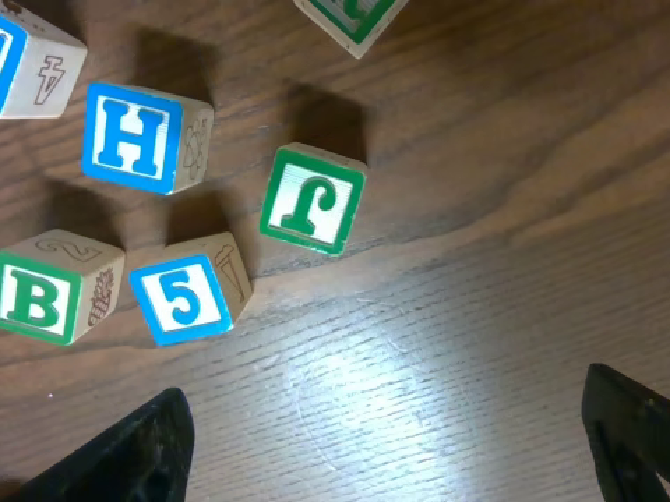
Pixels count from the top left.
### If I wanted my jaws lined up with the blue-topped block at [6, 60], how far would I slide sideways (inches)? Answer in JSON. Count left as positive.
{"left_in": 4.4}

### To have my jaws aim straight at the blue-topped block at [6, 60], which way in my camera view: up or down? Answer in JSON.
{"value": "up"}

